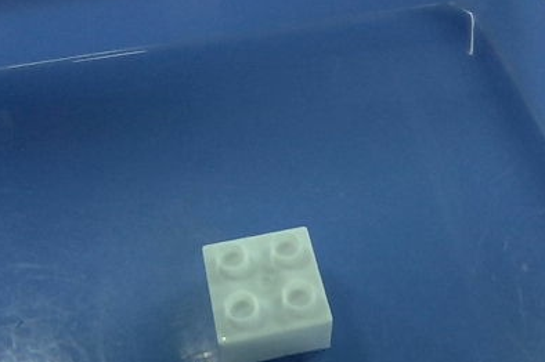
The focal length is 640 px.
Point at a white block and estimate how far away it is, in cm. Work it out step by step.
Pixel: (270, 306)
Opposite edges: (256, 237), (278, 355)
Size in pixels = √((278 - 256)² + (355 - 237)²) = 120 px
Physical size ≈ 3.4 cm
Distance = focal length · physical size / size in pixels = 640 · 3.4 / 120 = 18.1 cm
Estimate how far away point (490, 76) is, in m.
0.254
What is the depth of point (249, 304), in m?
0.175
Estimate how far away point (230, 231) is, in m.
0.214
